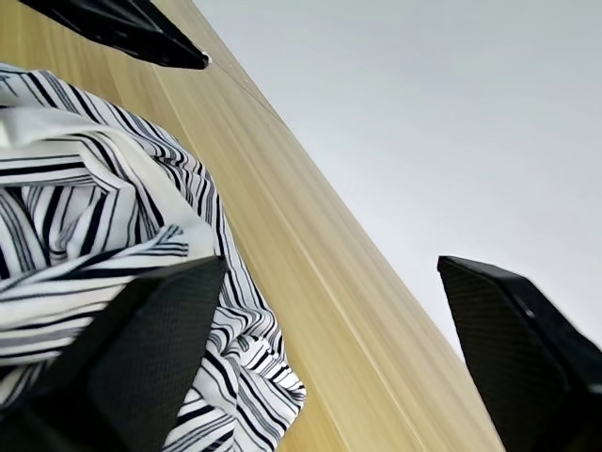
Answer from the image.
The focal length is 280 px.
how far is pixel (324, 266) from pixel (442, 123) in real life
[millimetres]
349 millimetres.
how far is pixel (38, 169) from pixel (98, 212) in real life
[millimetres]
35 millimetres.
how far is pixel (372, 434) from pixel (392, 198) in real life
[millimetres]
402 millimetres.
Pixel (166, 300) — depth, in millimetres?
69 millimetres.
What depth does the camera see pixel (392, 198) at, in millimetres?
557 millimetres.
